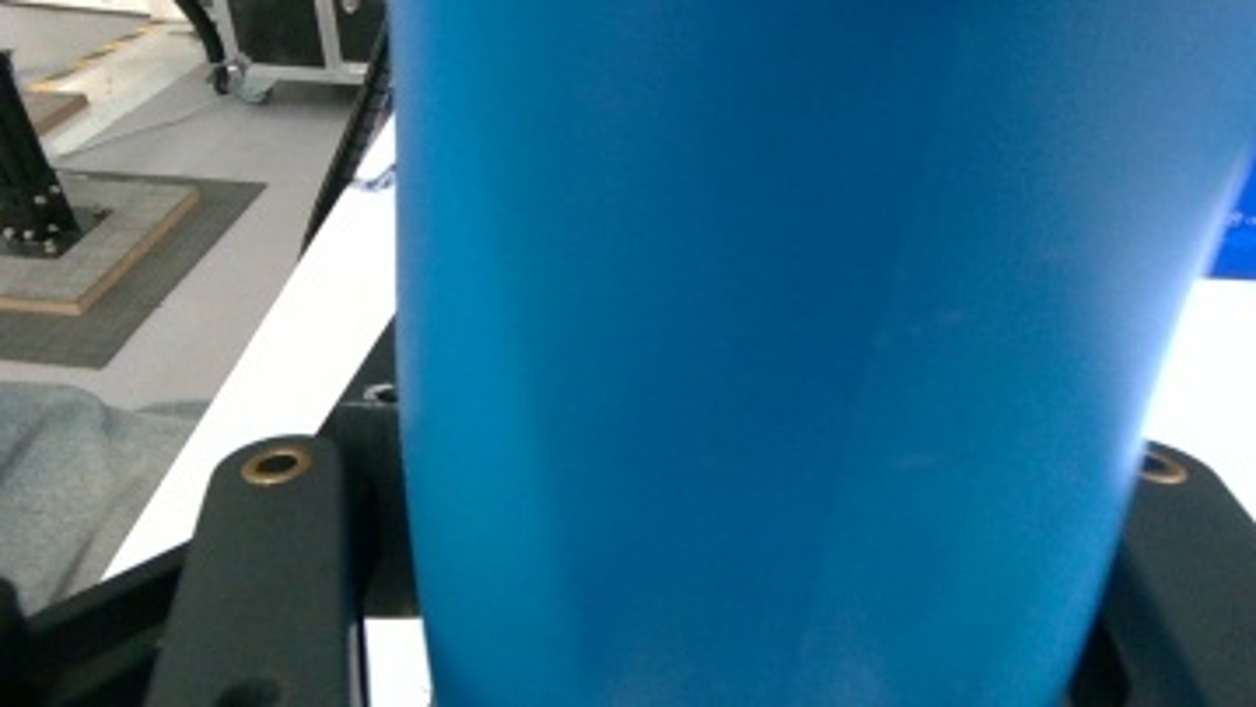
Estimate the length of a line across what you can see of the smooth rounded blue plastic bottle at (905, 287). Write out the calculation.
Actual size: about 5.4 cm
Endpoints: (400, 287), (1184, 287)
Apparent size = 1184 - 400 = 784 px
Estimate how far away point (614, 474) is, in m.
0.05
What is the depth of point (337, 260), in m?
0.29
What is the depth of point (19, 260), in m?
1.35
